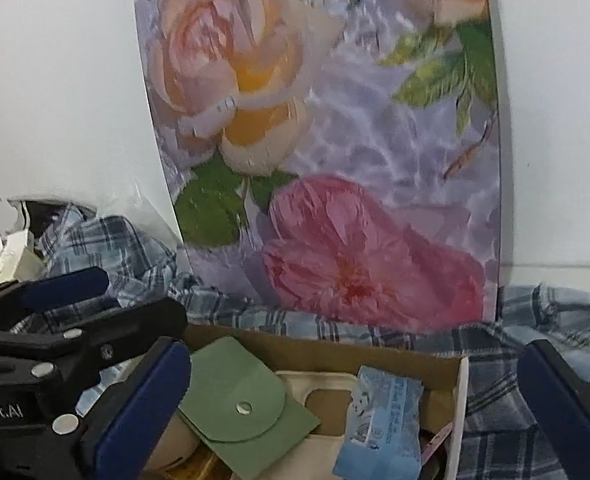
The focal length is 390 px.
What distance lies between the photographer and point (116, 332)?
122mm

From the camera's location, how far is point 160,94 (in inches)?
12.58

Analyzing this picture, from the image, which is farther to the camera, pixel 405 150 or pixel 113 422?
pixel 405 150

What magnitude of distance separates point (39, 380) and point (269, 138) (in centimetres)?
22.1

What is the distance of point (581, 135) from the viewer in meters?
0.208

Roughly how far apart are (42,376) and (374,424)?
0.483 ft

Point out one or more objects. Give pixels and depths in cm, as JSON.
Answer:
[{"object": "blue pack", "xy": [381, 434], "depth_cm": 16.7}]

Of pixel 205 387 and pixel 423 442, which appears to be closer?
pixel 423 442

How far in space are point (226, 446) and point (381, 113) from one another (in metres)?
0.217

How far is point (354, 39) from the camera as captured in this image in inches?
8.04

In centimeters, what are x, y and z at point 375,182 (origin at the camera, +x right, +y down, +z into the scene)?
(5.0, -3.6, 23.8)

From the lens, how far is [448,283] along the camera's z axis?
0.238 meters

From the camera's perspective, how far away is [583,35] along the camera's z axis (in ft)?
0.558

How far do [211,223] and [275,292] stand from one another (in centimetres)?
8.4

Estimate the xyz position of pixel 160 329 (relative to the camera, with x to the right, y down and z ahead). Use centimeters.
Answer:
(-5.1, 3.3, 13.8)

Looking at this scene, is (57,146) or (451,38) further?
(57,146)

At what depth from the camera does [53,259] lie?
15.31 inches

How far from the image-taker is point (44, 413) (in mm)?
85
